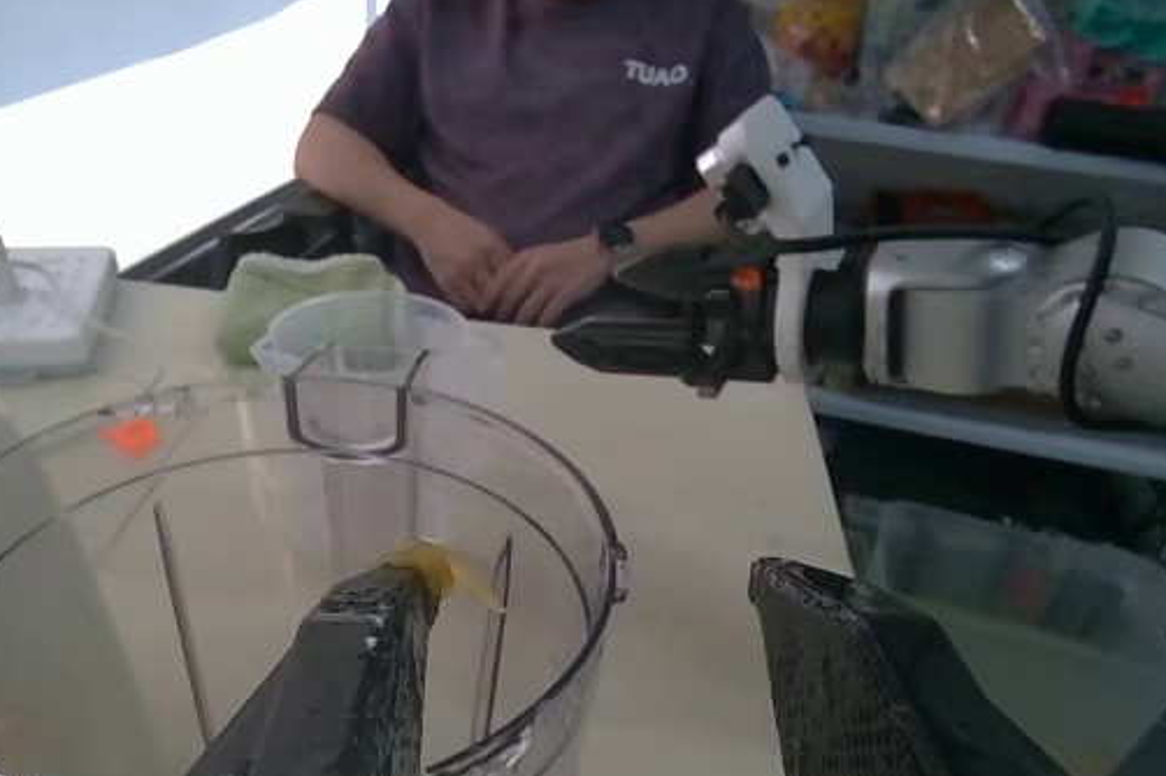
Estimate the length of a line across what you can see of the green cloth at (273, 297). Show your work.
Physical size ≈ 12.3 cm
Edges: (219, 324), (361, 255)
Apparent size = √((361 - 219)² + (324 - 255)²) = 158 px
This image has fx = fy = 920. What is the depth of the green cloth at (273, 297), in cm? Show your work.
Distance = focal length · physical size / apparent size = 920 · 12.3 / 158 = 71.6 cm
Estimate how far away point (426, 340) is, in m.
0.673
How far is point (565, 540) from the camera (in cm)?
19.4
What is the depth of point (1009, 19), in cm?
117.0
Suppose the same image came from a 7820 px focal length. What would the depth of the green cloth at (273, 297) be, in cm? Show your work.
Distance = focal length · physical size / apparent size = 7820 · 12.3 / 158 = 608.8 cm
